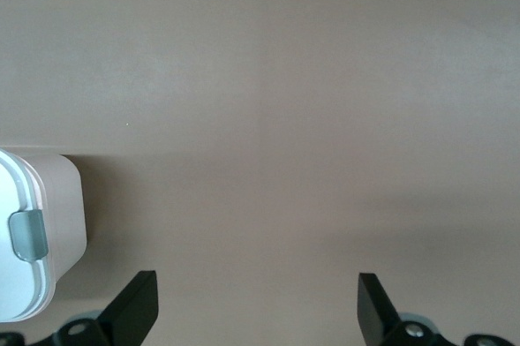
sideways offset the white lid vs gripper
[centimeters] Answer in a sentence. The left/right displacement of the white lid relative to the tool tip is 31.2 centimetres to the left.
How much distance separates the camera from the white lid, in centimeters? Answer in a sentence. The distance from the camera to the white lid is 42.2 centimetres.
